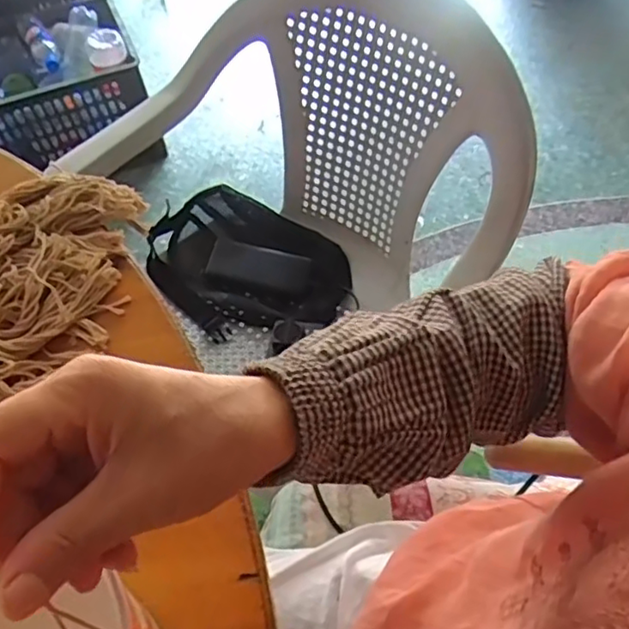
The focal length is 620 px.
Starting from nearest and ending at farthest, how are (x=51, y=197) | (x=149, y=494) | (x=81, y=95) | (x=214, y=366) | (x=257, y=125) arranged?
(x=149, y=494) < (x=51, y=197) < (x=214, y=366) < (x=81, y=95) < (x=257, y=125)

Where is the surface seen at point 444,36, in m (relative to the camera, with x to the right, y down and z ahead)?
(0.146, -0.314, 0.694)

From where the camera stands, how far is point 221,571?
38.2 cm

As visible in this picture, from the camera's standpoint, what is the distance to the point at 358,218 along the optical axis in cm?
96.0

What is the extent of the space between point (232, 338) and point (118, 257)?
41.0cm

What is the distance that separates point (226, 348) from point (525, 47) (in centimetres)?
153.2

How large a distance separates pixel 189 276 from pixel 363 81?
38.2 cm

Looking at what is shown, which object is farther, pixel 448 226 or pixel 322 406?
pixel 448 226

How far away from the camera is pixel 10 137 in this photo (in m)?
1.469

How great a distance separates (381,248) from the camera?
942 mm

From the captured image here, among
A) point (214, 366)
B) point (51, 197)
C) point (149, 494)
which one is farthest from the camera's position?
point (214, 366)

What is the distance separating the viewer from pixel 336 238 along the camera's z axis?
99.4 cm

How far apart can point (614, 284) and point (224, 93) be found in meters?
1.512

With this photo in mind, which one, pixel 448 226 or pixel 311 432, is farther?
pixel 448 226

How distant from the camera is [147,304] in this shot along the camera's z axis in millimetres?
493

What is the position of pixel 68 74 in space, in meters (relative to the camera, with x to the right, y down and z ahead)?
(-0.580, -0.566, 1.461)

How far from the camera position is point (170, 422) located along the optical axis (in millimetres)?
222

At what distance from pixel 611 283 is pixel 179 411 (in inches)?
9.53

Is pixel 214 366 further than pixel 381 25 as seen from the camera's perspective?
Yes

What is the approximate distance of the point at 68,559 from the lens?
207mm

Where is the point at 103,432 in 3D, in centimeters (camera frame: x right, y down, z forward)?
(-7.4, 4.1, 21.8)

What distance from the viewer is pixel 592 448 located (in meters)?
0.362

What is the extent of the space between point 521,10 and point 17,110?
143.8cm
